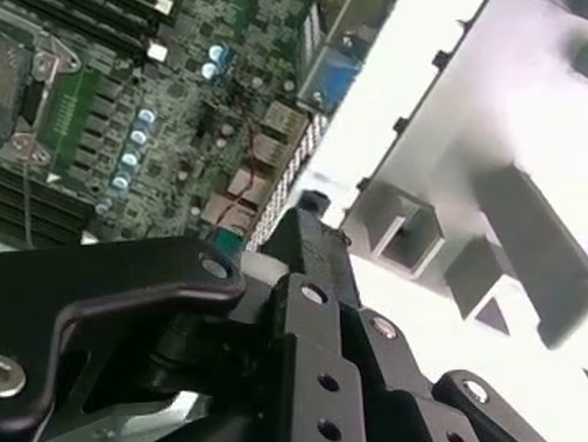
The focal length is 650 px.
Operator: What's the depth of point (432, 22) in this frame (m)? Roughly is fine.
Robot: 0.18 m
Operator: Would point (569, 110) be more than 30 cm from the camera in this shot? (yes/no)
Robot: yes
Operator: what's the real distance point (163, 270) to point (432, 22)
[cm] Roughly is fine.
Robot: 11 cm
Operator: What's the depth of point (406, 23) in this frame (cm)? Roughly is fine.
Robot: 18 cm
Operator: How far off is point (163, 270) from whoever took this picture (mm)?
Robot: 102 mm
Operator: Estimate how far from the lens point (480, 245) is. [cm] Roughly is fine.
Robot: 39 cm
